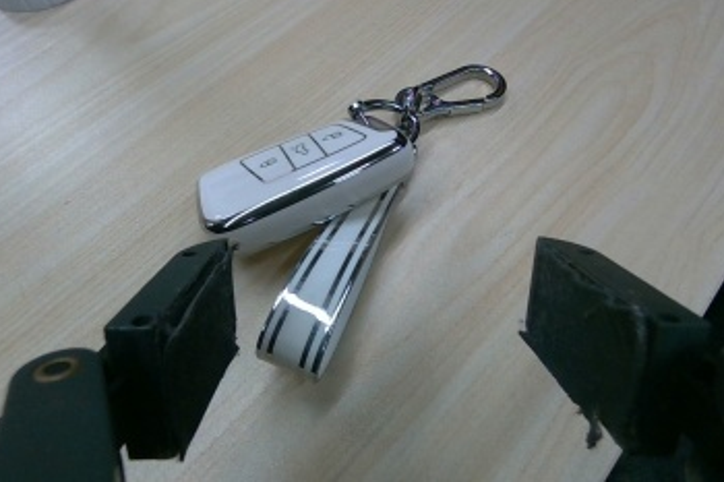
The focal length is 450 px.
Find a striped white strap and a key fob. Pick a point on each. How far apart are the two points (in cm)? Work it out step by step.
Striped white strap: at (309, 315), depth: about 11.4 cm
Key fob: at (294, 185), depth: about 12.6 cm
Offset across the image: about 3.5 cm
Depth offset = 12.6 - 11.4 = 1.2 cm
Straight-line distance = sqrt(offset across the image^2 + depth offset^2) = sqrt(3.5^2 + 1.2^2) = 3.7 cm
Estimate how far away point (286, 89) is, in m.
0.183
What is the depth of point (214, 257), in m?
0.089
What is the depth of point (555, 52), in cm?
18.6
